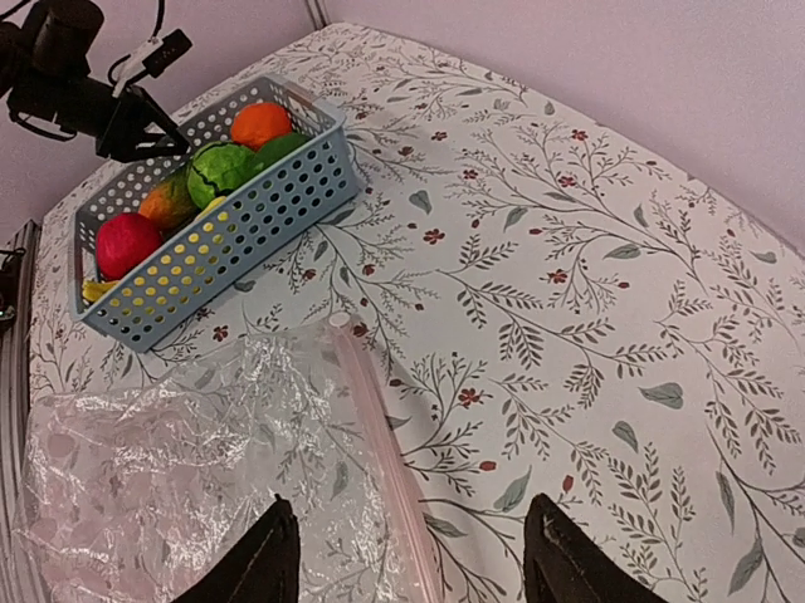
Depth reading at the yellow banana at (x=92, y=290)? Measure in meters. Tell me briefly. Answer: 0.315 m or so.
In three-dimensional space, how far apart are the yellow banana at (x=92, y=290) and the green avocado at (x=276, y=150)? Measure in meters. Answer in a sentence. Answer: They're about 0.212 m apart.
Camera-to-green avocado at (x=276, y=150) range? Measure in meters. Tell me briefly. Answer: Roughly 0.357 m from the viewpoint.
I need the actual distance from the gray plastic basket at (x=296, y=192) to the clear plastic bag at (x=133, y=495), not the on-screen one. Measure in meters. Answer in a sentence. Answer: They're about 0.293 m apart.
